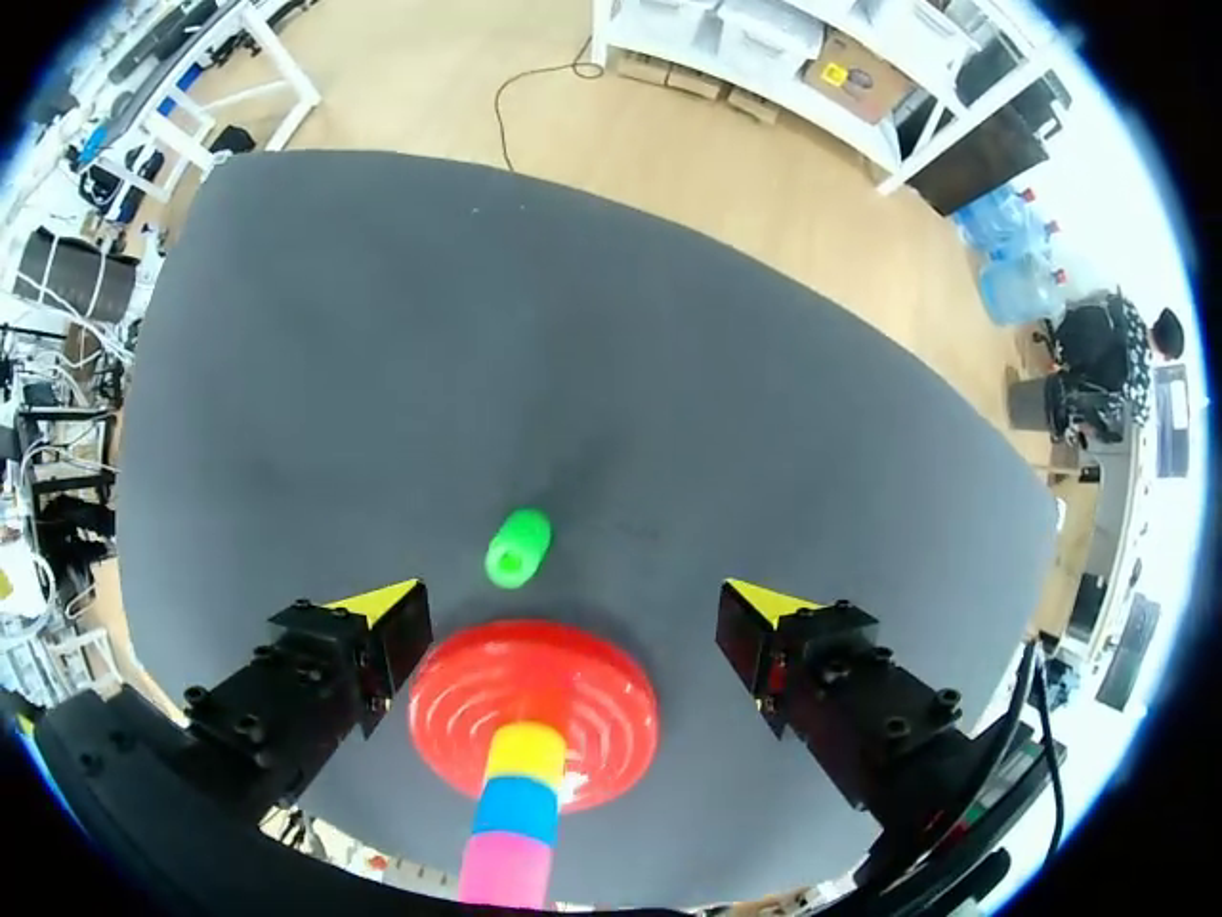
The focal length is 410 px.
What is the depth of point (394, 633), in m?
0.079
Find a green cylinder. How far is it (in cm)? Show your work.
Position in the image: (520, 545)
Opposite edges: (495, 533), (541, 564)
Span in pixels = √((541 - 495)² + (564 - 533)²) = 55 px
Actual span ≈ 2.6 cm
Depth = focal length × actual span / span in pixels = 410 × 2.6 / 55 = 19.4 cm
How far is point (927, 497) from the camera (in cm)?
23.5
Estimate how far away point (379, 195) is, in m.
0.221
